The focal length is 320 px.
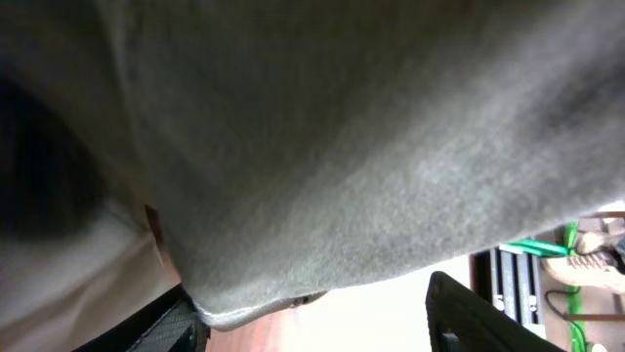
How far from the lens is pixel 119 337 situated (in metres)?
0.063

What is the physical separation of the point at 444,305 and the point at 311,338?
22.6 cm

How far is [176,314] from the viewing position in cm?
8.4

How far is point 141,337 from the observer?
0.069m

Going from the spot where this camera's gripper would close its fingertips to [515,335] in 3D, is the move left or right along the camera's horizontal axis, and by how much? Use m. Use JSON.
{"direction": "right", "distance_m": 0.039}

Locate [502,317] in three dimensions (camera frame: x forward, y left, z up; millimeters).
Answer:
(67, -40, -30)

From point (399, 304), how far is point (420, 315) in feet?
0.078

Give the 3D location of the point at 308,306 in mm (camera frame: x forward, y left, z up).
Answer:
(286, 6, -118)

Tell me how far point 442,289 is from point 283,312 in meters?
0.221

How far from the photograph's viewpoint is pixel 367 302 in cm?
30.0

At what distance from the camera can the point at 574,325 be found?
127.1 cm

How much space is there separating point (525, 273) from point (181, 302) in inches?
14.12

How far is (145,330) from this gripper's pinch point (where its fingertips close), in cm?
4.5

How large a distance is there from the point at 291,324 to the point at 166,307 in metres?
0.221

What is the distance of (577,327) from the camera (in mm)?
1271

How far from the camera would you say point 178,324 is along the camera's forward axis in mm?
85

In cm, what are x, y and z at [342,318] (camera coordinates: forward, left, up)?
(29.1, -2.5, -13.1)

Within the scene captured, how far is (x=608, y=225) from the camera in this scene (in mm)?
1259

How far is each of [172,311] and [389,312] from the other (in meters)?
0.263

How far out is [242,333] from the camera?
0.266 metres
